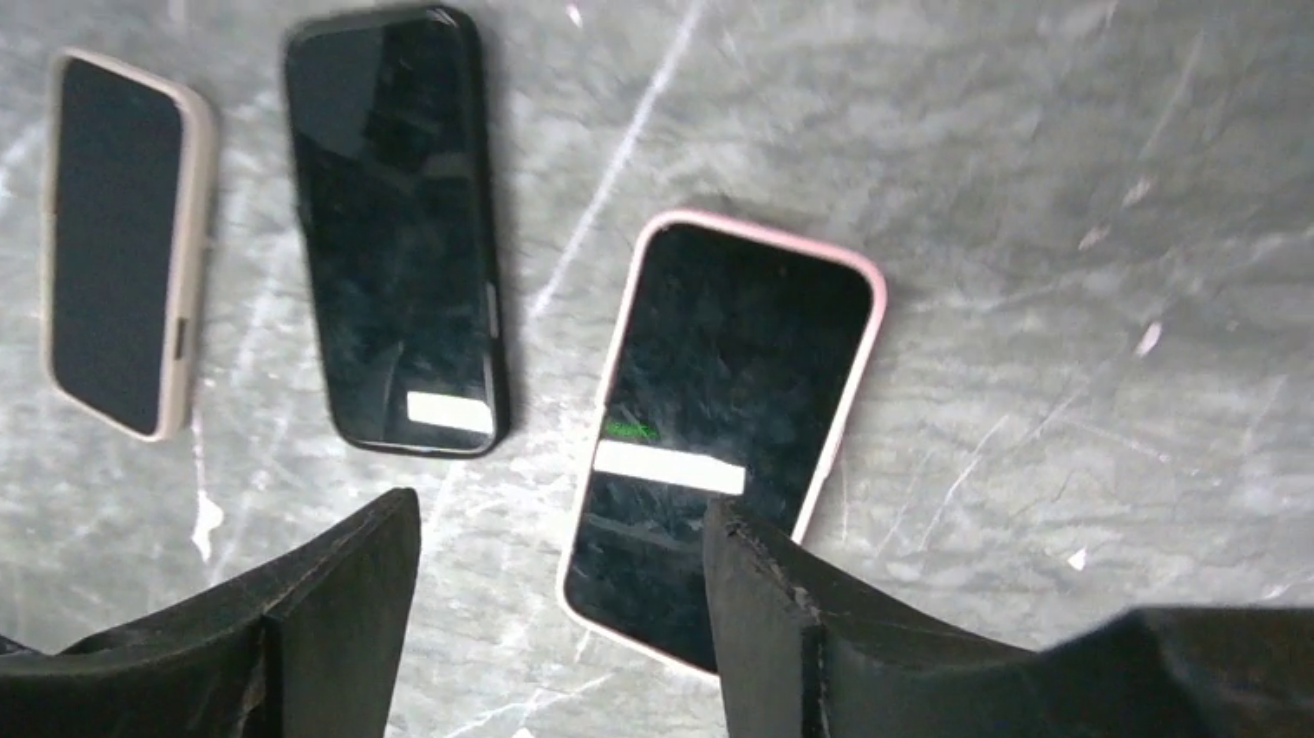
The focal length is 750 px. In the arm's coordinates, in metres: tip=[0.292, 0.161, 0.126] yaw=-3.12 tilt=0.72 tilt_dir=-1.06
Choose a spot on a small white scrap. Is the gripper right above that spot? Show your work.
Small white scrap: pixel (1153, 330)
Going straight down, the gripper lands at: (697, 397)
Offset right in the picture: about 0.122 m
Offset up in the picture: about 0.025 m
Picture right, in the arm's axes = (cos(yaw), sin(yaw)) = (cos(-3.12), sin(-3.12)) = (-1.000, -0.022)
Picture up, in the arm's axes = (-sin(yaw), cos(yaw)) = (0.022, -1.000)
Move = offset right * picture right + offset up * picture up = 0.122 * (-1.000, -0.022) + 0.025 * (0.022, -1.000) = (-0.121, -0.028) m
New position = tip + move = (0.292, 0.161) + (-0.121, -0.028) = (0.171, 0.133) m
Distance to move = sqrt((-0.121)^2 + (-0.028)^2) = 0.124 m
Lined up (within 0.02 m)? 0.124 >= 0.02, so no
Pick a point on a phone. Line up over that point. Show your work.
Phone: pixel (754, 304)
Going straight down, the gripper lands at: (697, 397)
Offset right in the picture: about 0.017 m
Offset up in the picture: about 0.030 m
Picture right, in the arm's axes = (cos(yaw), sin(yaw)) = (cos(-3.12), sin(-3.12)) = (-1.000, -0.022)
Picture up, in the arm's axes = (-sin(yaw), cos(yaw)) = (0.022, -1.000)
Move = offset right * picture right + offset up * picture up = 0.017 * (-1.000, -0.022) + 0.030 * (0.022, -1.000) = (-0.016, -0.030) m
New position = tip + move = (0.292, 0.161) + (-0.016, -0.030) = (0.276, 0.131) m
Distance to move = sqrt((-0.016)^2 + (-0.030)^2) = 0.034 m
Lined up before the move (within 0.02 m)? 0.034 >= 0.02, so no
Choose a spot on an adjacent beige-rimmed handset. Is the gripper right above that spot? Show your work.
Adjacent beige-rimmed handset: pixel (132, 142)
Going straight down, the gripper lands at: (697, 397)
Offset right in the picture: about -0.224 m
Offset up in the picture: about 0.085 m
Picture right, in the arm's axes = (cos(yaw), sin(yaw)) = (cos(-3.12), sin(-3.12)) = (-1.000, -0.022)
Picture up, in the arm's axes = (-sin(yaw), cos(yaw)) = (0.022, -1.000)
Move = offset right * picture right + offset up * picture up = -0.224 * (-1.000, -0.022) + 0.085 * (0.022, -1.000) = (0.226, -0.080) m
New position = tip + move = (0.292, 0.161) + (0.226, -0.080) = (0.518, 0.081) m
Distance to move = sqrt(0.226^2 + (-0.080)^2) = 0.240 m
Lined up (within 0.02 m)? 0.240 >= 0.02, so no
